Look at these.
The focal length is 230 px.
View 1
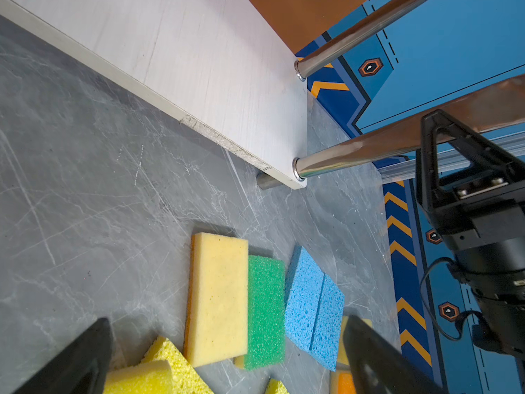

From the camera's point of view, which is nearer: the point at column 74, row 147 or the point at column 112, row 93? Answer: Looks like the point at column 74, row 147.
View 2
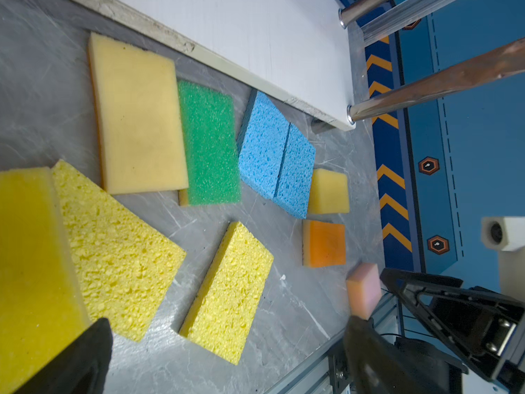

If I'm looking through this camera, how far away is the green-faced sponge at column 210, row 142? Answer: Estimated at 9.4 in.
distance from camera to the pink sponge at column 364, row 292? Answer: Around 19.6 in.
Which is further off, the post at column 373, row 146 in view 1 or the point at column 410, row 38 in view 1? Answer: The point at column 410, row 38 in view 1 is farther.
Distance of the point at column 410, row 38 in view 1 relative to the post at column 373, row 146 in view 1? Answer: roughly 14.5 in
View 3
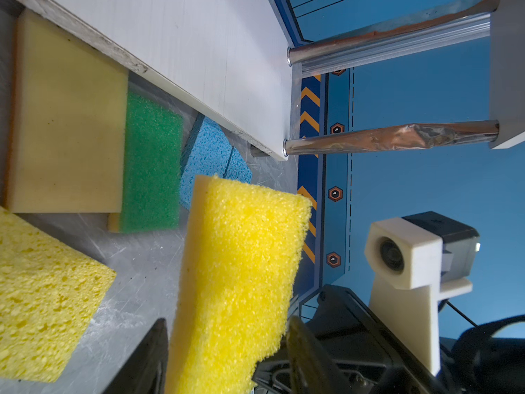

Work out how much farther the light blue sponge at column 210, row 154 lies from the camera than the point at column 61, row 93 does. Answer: About 6.7 in further away.
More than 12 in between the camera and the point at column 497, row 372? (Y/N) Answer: N.
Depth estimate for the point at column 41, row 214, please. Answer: The depth is 5.7 in.
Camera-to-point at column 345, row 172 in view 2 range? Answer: Around 21.8 in.
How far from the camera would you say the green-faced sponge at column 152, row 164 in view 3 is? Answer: 8.3 in, roughly.
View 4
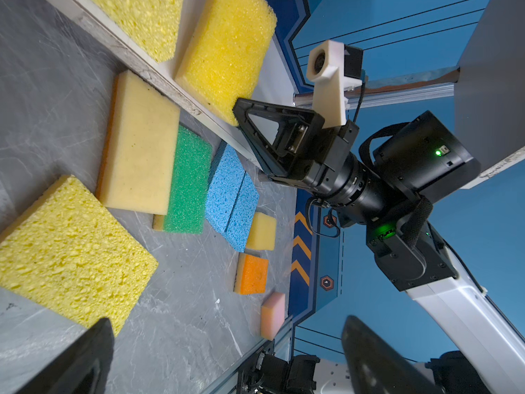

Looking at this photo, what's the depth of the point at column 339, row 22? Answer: The point at column 339, row 22 sits about 24.7 in away.
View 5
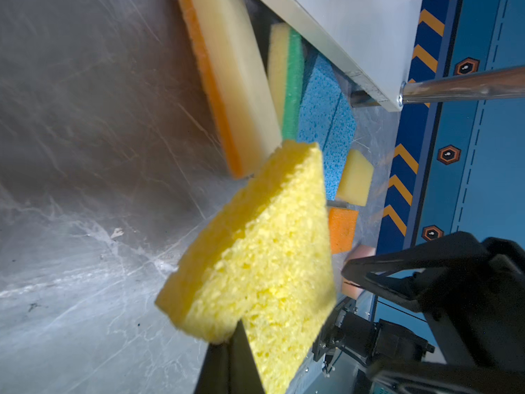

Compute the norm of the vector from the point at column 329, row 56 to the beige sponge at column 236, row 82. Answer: Estimated: 3.8 in.
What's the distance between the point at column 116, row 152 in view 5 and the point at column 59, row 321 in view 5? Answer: About 3.8 in apart.
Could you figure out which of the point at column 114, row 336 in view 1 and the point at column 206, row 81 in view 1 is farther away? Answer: The point at column 206, row 81 in view 1 is further.
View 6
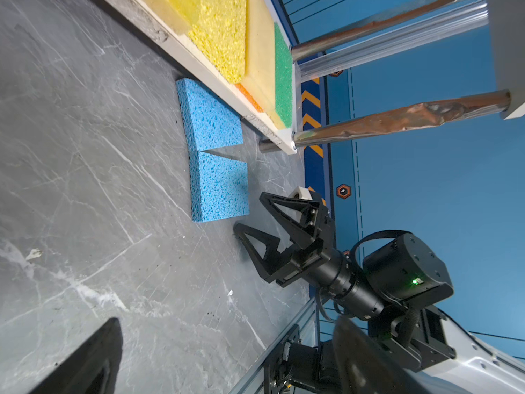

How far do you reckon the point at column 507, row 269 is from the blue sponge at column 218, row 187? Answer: I get 29.7 in.
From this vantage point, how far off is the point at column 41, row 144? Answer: The depth is 5.2 in.
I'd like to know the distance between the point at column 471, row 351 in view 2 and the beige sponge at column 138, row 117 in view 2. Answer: About 13.2 in, straight-line.
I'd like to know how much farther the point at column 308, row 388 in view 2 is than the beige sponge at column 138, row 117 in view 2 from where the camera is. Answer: The gap is 7.5 in.
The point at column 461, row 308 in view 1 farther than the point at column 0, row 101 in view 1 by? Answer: Approximately 22.4 in.
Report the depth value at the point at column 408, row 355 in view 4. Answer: The point at column 408, row 355 in view 4 sits about 29.1 in away.
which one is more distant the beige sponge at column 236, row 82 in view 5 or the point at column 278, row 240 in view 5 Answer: That's the beige sponge at column 236, row 82 in view 5.
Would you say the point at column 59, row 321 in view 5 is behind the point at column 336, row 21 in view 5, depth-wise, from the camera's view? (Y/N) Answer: N.
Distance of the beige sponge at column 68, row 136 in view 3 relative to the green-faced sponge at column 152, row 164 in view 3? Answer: approx 2.9 in
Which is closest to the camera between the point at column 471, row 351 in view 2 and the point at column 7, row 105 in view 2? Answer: The point at column 7, row 105 in view 2 is nearer the lens.
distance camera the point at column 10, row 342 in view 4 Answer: Maybe 5.4 in.
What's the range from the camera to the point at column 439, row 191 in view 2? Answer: Close to 27.2 in.
